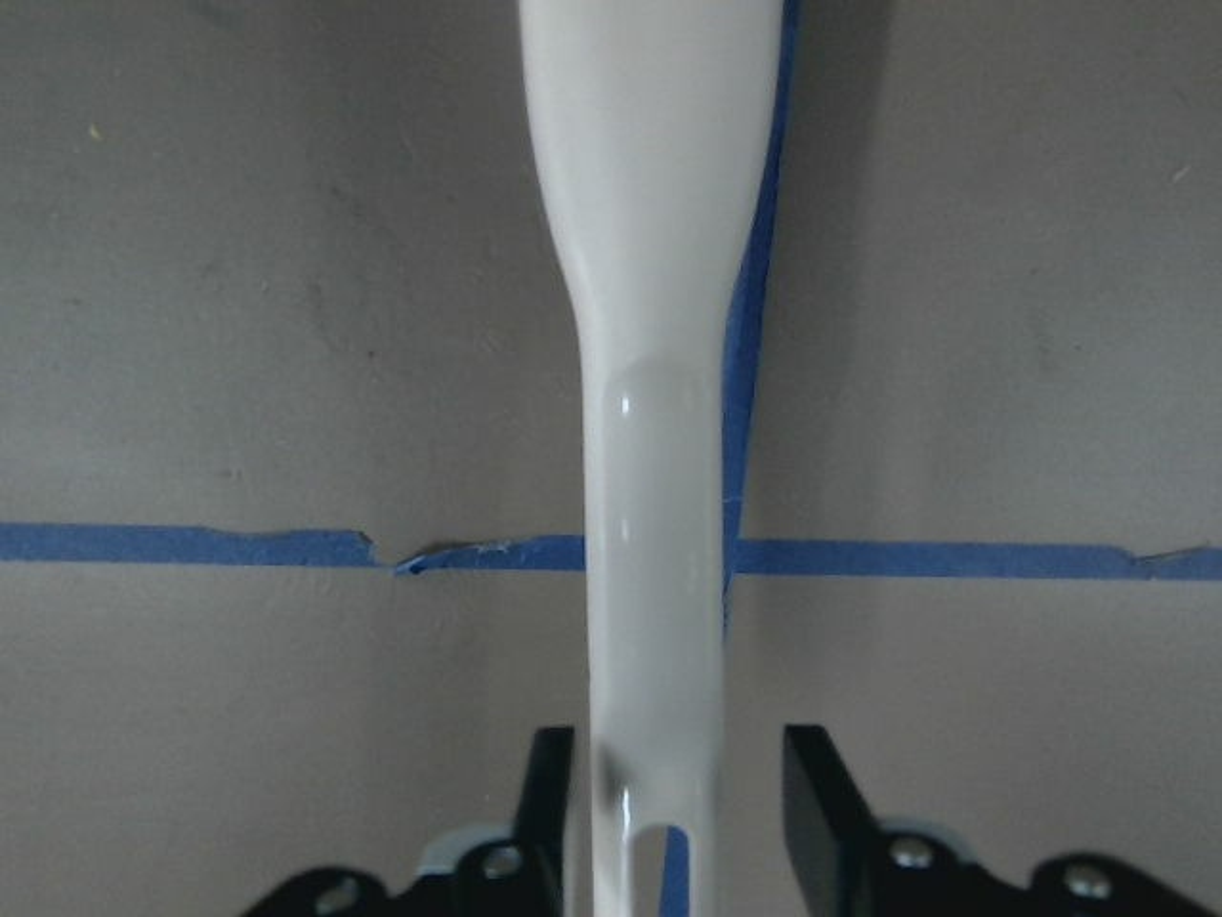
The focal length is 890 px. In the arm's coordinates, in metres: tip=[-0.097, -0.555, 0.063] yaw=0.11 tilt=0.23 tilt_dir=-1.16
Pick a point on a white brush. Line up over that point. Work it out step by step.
White brush: pixel (646, 90)
Spot straight below the gripper: (680, 780)
Gap right in the picture ≈ -0.001 m
Gap up in the picture ≈ 0.119 m
Picture right, in the arm's axes = (cos(yaw), sin(yaw)) = (cos(0.11), sin(0.11)) = (0.994, 0.110)
Picture up, in the arm's axes = (-sin(yaw), cos(yaw)) = (-0.110, 0.994)
Move = gap right × picture right + gap up × picture up = -0.001 × (0.994, 0.110) + 0.119 × (-0.110, 0.994) = (-0.014, 0.118) m
New position = tip + move = (-0.097, -0.555) + (-0.014, 0.118) = (-0.111, -0.437) m
Length of the move = √((-0.014)² + 0.118²) = 0.119 m
Lined up already (within 0.02 m)? 0.119 ≥ 0.02, so no
